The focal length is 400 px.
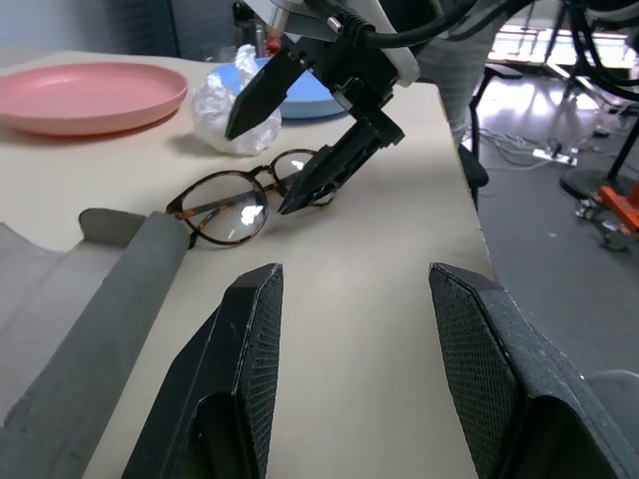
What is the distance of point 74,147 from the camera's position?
1.137ft

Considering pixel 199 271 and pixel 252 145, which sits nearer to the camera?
pixel 199 271

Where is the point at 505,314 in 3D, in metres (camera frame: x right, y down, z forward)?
(0.033, 0.013, 0.071)

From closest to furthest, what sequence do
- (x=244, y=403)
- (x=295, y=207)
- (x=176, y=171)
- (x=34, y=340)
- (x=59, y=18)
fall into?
(x=244, y=403)
(x=34, y=340)
(x=295, y=207)
(x=176, y=171)
(x=59, y=18)

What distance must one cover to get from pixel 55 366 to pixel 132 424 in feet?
0.115

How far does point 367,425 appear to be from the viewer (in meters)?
0.150

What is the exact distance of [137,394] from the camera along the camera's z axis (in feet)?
0.520

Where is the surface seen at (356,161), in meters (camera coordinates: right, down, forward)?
(0.022, -0.049, 0.238)

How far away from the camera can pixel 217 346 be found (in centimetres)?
6.8

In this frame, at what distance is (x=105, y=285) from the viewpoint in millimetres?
165

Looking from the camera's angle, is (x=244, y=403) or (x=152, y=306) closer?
(x=244, y=403)

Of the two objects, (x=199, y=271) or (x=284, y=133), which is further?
(x=284, y=133)

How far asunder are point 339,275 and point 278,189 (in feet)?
0.300

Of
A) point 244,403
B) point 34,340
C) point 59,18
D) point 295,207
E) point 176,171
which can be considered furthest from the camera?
point 59,18

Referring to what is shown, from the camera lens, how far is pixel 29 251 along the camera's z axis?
22.4 cm

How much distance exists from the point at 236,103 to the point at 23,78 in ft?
1.090

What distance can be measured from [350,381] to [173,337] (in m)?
0.084

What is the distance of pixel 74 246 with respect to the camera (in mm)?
230

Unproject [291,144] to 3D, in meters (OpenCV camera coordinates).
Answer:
(-0.027, -0.090, 0.366)

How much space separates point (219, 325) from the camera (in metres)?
0.072

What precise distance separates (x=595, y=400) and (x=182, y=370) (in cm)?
6.4

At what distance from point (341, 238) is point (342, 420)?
12.2 centimetres

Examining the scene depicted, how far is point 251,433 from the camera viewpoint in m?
0.064
